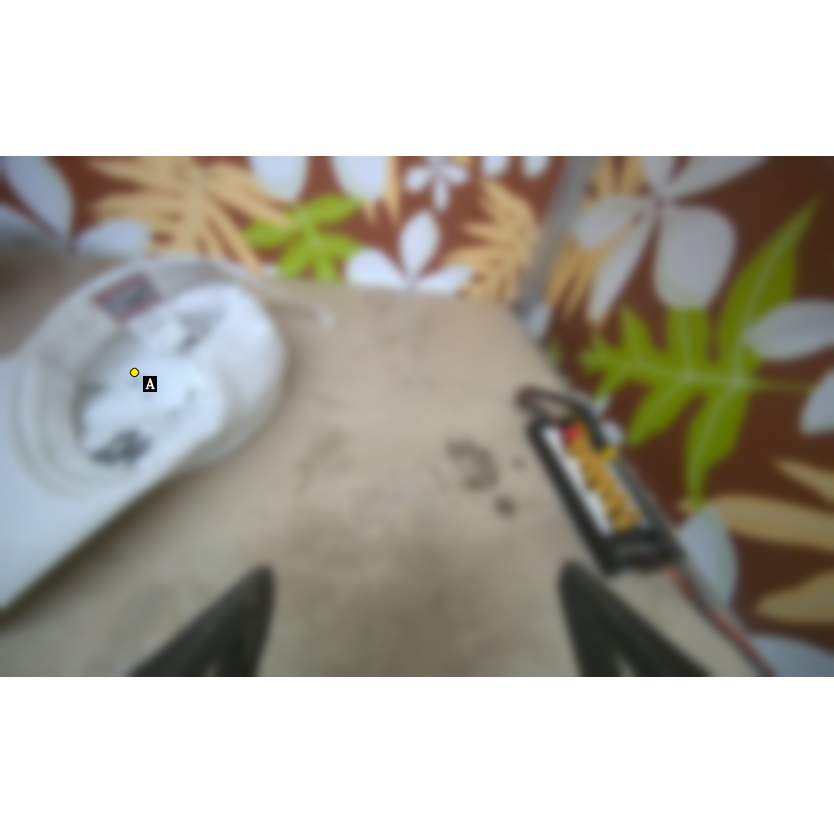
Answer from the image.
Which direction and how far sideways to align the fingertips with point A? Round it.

Left 26 centimeters.

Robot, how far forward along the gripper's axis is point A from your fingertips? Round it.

19 centimeters.

